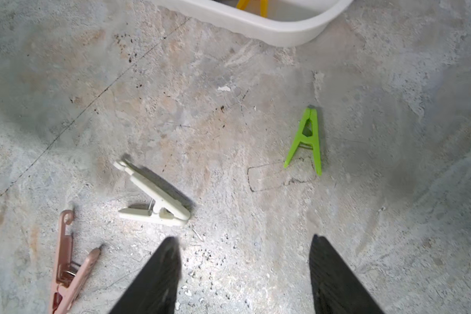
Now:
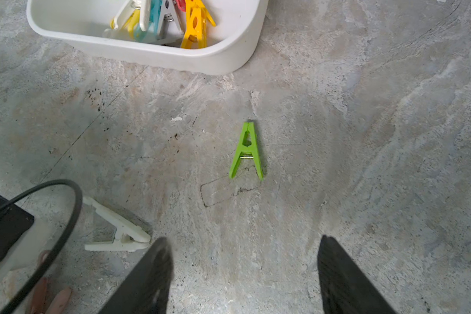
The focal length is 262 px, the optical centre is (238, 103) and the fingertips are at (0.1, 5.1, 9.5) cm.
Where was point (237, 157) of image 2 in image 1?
[295, 146]
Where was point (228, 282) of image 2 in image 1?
[271, 269]
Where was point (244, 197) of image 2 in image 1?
[295, 189]
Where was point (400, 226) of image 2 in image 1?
[458, 245]
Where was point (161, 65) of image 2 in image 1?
[210, 21]
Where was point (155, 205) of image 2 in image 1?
[195, 180]
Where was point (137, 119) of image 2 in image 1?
[177, 80]
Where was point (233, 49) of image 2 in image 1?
[314, 29]
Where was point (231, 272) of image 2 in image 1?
[274, 261]
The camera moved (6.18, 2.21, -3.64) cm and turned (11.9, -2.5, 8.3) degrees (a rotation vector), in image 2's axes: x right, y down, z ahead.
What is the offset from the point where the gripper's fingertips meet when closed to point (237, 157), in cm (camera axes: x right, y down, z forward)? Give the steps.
In image 1: (295, 146)
Lens distortion: small
Without the rotation = (295, 146) rotated by (-11.9, 2.5, -8.3) degrees = (321, 195)
Shift in x = 321 − 237 = 84 px
Pixels from centre = 321 − 238 = 83 px
Depth = (focal length × move right − pixels from centre × move ahead) / shift = (262 × 6.18 − 83 × (-3.64)) / 84 = (1619.16 − (-302.12)) / 84 = 1921.28 / 84 = 22.9 cm
Right of the camera ≈ -0.1 cm
Down from the camera ≈ 4.4 cm
From the fingertips = (right, down, depth) − fingertips = (-0.1, 4.4, 22.9) − (0.1, 5.1, 9.5) = (-0.2, -0.7, 13.4) cm
Between the fingers? no
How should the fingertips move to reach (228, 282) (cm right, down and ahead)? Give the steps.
In image 1: (271, 269)
Lens distortion: small
Without the rotation = (271, 269) rotated by (-11.9, 2.5, -8.3) degrees = (322, 351)
Shift in x = 322 − 228 = 94 px
Pixels from centre = 322 − 238 = 84 px
Depth = (focal length × move right − pixels from centre × move ahead) / shift = (262 × 6.18 − 84 × (-3.64)) / 94 = (1619.16 − (-305.76)) / 94 = 1924.92 / 94 = 20.5 cm
Right of the camera ≈ -0.8 cm
Down from the camera ≈ 13.1 cm
From the fingertips = (right, down, depth) − fingertips = (-0.8, 13.1, 20.5) − (0.1, 5.1, 9.5) = (-0.9, 8.0, 11.0) cm
Between the fingers? no
